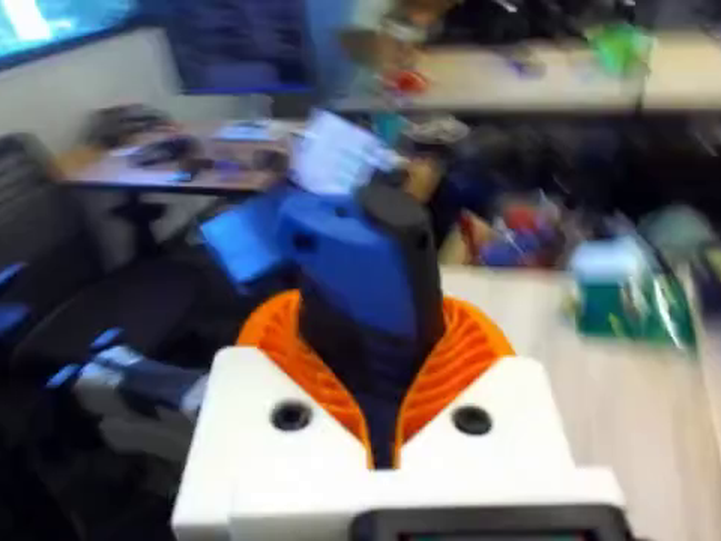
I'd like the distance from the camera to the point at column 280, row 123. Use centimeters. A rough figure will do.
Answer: 211 cm from the camera.
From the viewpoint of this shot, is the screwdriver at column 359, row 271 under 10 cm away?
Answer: no
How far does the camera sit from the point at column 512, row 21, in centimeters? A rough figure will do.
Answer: Roughly 295 cm.
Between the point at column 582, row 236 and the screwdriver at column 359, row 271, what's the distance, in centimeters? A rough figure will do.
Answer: About 107 cm, straight-line.
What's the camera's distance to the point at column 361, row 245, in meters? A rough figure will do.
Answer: Estimated at 0.16 m.
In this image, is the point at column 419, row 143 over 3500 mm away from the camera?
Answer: no
